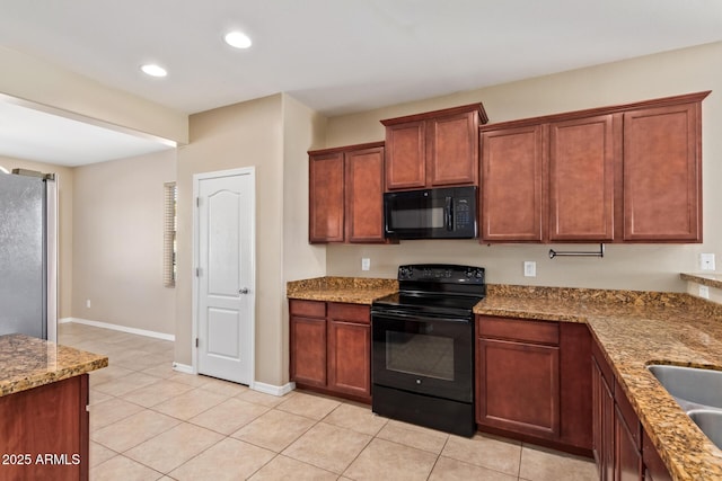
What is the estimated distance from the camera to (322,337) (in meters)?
3.16

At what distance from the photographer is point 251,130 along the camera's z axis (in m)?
3.43

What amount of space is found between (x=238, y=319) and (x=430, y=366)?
6.14 ft

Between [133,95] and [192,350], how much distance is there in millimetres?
2502

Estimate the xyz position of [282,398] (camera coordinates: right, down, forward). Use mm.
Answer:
(-684, 1377, 3191)

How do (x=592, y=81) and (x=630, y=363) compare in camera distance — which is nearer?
(x=630, y=363)

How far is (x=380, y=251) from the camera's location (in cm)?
357

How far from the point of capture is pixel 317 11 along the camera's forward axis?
2.13 meters

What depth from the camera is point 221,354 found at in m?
3.57

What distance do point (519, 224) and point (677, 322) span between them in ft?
3.44

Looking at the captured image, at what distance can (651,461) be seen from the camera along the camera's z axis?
1.04 metres

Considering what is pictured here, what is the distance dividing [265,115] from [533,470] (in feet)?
11.0

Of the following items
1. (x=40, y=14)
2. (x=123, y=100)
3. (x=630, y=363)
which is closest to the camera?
(x=630, y=363)

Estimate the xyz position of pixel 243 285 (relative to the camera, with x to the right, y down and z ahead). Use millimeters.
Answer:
(-1111, 425, 3449)

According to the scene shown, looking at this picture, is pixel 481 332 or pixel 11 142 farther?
pixel 11 142

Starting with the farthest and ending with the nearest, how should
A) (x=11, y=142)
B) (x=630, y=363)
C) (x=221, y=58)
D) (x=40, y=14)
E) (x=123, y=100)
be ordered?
(x=11, y=142) → (x=123, y=100) → (x=221, y=58) → (x=40, y=14) → (x=630, y=363)

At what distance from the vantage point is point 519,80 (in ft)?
9.91

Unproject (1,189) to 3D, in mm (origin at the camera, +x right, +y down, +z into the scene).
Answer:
(-1642, -232, 1673)

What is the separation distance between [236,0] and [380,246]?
7.41 feet

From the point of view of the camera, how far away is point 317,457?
7.57ft

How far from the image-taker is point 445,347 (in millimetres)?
2582

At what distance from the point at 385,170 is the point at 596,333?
1.98 meters
